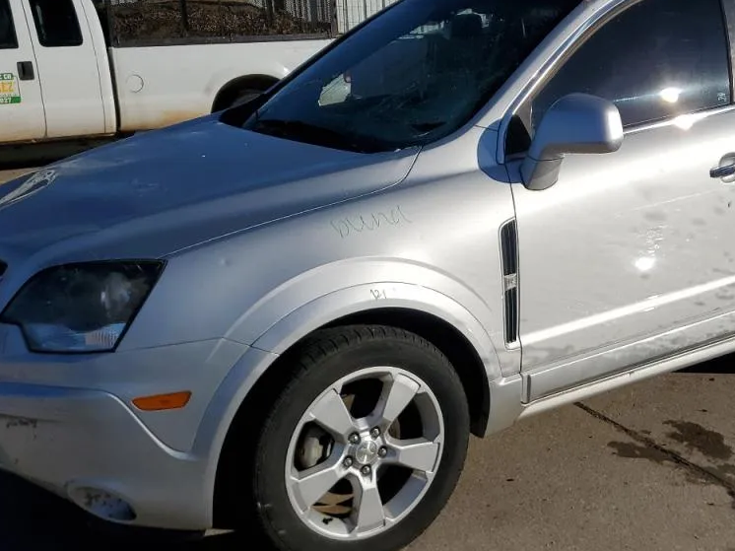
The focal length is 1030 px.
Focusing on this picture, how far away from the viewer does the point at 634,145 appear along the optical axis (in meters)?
3.51

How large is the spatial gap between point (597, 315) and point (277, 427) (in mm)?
1211

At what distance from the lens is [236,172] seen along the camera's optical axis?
3.34 metres

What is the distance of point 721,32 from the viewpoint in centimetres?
385

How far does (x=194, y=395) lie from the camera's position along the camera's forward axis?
283 cm

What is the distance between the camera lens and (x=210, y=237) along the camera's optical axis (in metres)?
2.92

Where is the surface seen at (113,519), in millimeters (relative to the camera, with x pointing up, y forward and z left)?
(-683, 2958, 703)

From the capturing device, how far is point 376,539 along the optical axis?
10.5ft

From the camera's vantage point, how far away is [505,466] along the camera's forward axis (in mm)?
3872

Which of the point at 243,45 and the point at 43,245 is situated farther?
the point at 243,45

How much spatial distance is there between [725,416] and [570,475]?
90 cm

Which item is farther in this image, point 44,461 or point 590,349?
point 590,349

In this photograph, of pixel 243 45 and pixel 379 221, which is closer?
pixel 379 221

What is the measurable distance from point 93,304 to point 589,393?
1.73 meters

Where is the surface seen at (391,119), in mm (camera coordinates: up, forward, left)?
(548, 3637, -87)

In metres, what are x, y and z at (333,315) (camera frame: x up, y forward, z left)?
(-0.11, 2.93, 0.09)

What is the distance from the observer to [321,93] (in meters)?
4.14

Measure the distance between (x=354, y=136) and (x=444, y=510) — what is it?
1336mm

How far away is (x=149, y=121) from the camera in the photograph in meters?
10.8

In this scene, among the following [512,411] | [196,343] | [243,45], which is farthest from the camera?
[243,45]

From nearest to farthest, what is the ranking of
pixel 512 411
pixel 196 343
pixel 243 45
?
pixel 196 343 → pixel 512 411 → pixel 243 45

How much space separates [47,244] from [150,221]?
29 centimetres

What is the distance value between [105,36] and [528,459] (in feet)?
26.8
